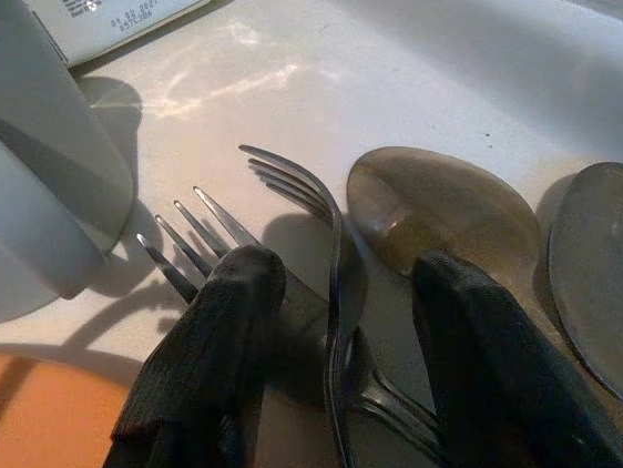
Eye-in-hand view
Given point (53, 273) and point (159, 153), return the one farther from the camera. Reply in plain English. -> Of point (53, 273) and point (159, 153), the one sitting further away is point (159, 153).
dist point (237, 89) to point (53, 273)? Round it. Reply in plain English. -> Point (53, 273) lies at a distance from point (237, 89) of about 0.12 meters.
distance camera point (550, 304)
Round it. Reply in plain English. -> From where the picture was taken, point (550, 304) is about 0.11 meters away.
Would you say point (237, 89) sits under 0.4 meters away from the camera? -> yes
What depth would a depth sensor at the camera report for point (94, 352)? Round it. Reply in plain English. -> The camera's distance to point (94, 352) comes out to 0.13 meters.
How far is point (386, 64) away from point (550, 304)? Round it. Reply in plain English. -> A straight line from point (386, 64) to point (550, 304) would be 0.11 meters long.
